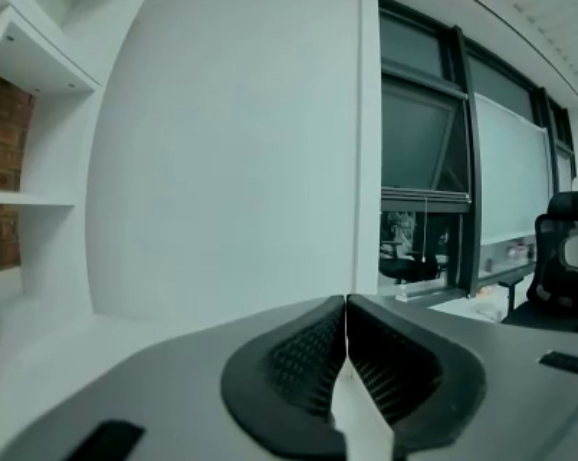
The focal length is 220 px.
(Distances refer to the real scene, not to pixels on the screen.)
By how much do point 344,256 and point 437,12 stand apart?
189.0 centimetres

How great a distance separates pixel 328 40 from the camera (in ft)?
2.17

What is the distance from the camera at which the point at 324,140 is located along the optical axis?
0.71m

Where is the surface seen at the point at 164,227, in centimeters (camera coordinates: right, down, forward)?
(-40.1, 0.0, 68.7)

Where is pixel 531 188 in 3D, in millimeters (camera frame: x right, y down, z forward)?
(2273, -306, 1256)

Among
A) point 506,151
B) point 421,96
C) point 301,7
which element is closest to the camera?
point 301,7

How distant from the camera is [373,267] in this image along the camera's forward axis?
2.553ft

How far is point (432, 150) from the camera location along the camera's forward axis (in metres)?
1.12

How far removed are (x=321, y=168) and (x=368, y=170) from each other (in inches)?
7.20

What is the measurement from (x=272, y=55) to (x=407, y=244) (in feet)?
4.31

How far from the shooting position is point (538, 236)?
2.630 ft

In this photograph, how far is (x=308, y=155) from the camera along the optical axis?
2.339ft

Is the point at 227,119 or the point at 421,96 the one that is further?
the point at 421,96

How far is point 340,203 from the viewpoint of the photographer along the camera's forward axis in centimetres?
74.7

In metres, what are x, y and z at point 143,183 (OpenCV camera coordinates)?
(-0.480, -0.137, 0.661)

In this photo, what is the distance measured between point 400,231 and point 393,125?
67.6 cm

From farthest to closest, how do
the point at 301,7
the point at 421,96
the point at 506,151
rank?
the point at 506,151
the point at 421,96
the point at 301,7

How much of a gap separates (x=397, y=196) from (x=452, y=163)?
62.6cm

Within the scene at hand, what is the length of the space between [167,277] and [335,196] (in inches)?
24.79

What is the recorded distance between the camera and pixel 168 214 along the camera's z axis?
0.68 metres

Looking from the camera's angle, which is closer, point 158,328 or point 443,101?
point 158,328

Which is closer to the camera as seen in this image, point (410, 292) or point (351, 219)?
point (351, 219)

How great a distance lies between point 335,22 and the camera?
0.65m
